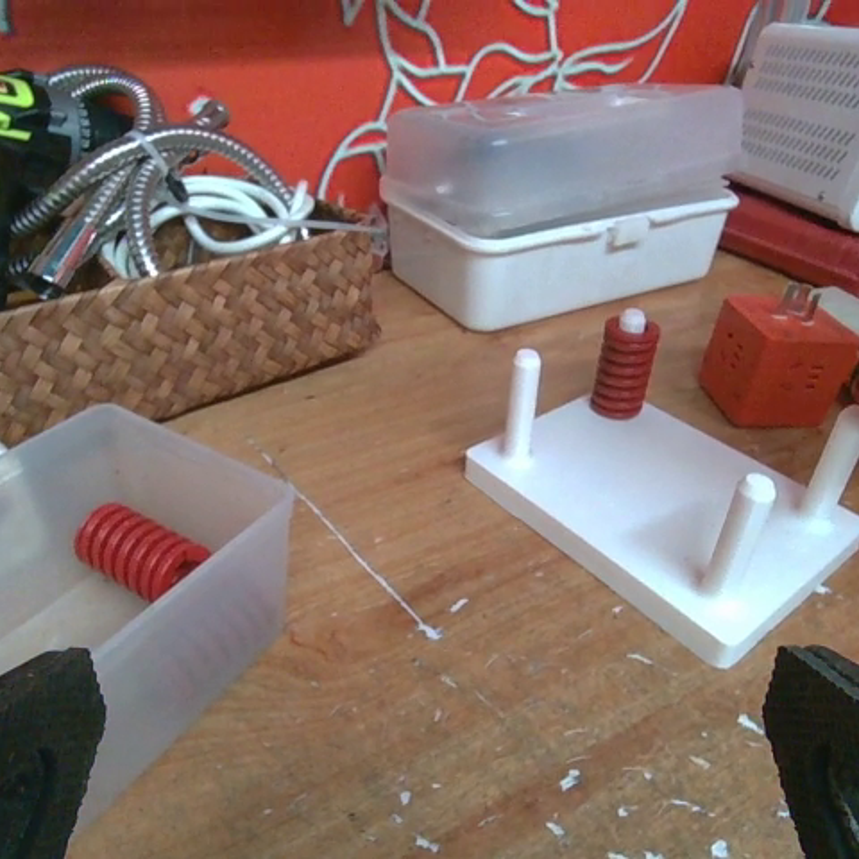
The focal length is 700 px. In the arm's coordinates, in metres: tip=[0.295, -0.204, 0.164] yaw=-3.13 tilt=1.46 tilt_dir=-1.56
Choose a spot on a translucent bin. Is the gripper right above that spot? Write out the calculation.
Translucent bin: pixel (500, 169)
Going straight down, the gripper lands: below the image
Gap right in the image ~ 0.043 m
Gap up in the image ~ 0.409 m
Image right, in the arm's axes = (cos(yaw), sin(yaw)) = (cos(-3.13), sin(-3.13)) = (-1.000, -0.012)
Image up, in the arm's axes = (-sin(yaw), cos(yaw)) = (0.012, -1.000)
Move = gap right * image right + gap up * image up = 0.043 * (-1.000, -0.012) + 0.409 * (0.012, -1.000) = (-0.038, -0.410) m
Target = tip + move = (0.295, -0.204) + (-0.038, -0.410) = (0.257, -0.614) m
Distance to move = sqrt((-0.038)**2 + (-0.410)**2) = 0.412 m
Lined up (within 0.02 m)? 0.412 >= 0.02, so no
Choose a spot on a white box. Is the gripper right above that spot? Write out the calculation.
White box: pixel (493, 285)
Going straight down, the gripper lands: below the image
Gap right in the image ~ 0.043 m
Gap up in the image ~ 0.403 m
Image right, in the arm's axes = (cos(yaw), sin(yaw)) = (cos(-3.13), sin(-3.13)) = (-1.000, -0.012)
Image up, in the arm's axes = (-sin(yaw), cos(yaw)) = (0.012, -1.000)
Move = gap right * image right + gap up * image up = 0.043 * (-1.000, -0.012) + 0.403 * (0.012, -1.000) = (-0.038, -0.404) m
Target = tip + move = (0.295, -0.204) + (-0.038, -0.404) = (0.257, -0.608) m
Distance to move = sqrt((-0.038)**2 + (-0.404)**2) = 0.406 m
Lined up (within 0.02 m)? 0.406 >= 0.02, so no
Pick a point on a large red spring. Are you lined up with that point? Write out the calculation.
Large red spring: pixel (632, 335)
Going straight down, the gripper lands: below the image
Gap right in the image ~ 0.106 m
Gap up in the image ~ 0.278 m
Image right, in the arm's axes = (cos(yaw), sin(yaw)) = (cos(-3.13), sin(-3.13)) = (-1.000, -0.012)
Image up, in the arm's axes = (-sin(yaw), cos(yaw)) = (0.012, -1.000)
Move = gap right * image right + gap up * image up = 0.106 * (-1.000, -0.012) + 0.278 * (0.012, -1.000) = (-0.103, -0.279) m
Target = tip + move = (0.295, -0.204) + (-0.103, -0.279) = (0.192, -0.483) m
Distance to move = sqrt((-0.103)**2 + (-0.279)**2) = 0.297 m
Lined up (within 0.02 m)? 0.297 >= 0.02, so no
